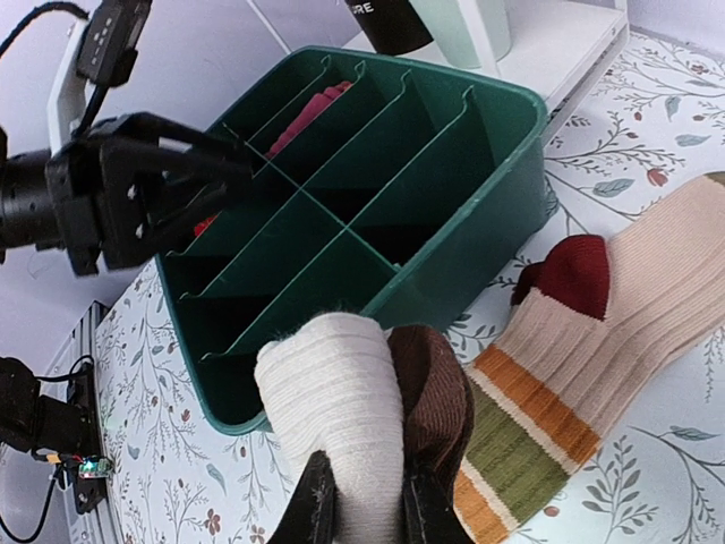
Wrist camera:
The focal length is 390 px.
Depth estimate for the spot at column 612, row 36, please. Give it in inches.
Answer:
Around 9.6 inches.
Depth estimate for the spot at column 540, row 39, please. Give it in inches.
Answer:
Around 10.5 inches.
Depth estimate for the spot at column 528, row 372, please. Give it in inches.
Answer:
Around 7.2 inches.
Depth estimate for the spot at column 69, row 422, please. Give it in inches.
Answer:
Around 12.9 inches.
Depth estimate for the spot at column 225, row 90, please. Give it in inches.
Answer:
Around 18.0 inches.
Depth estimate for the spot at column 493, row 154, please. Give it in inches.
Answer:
Around 9.7 inches.
